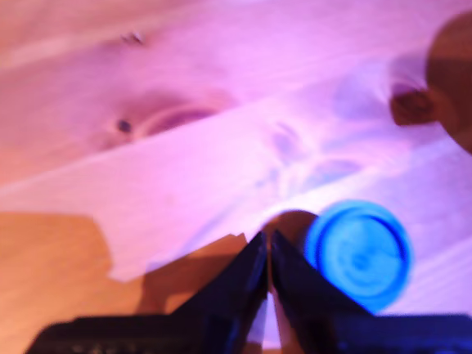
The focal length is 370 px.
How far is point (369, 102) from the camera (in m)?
0.184
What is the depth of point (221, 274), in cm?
9.8
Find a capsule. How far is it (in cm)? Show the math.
Location: (357, 254)
Edges: (319, 216), (407, 282)
Size in pixels = sqrt((407 - 319)^2 + (282 - 216)^2) = 110 px
True size: about 3.7 cm
Distance = focal length * true size / size in pixels = 370 * 3.7 / 110 = 12.4 cm
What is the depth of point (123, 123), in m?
0.164
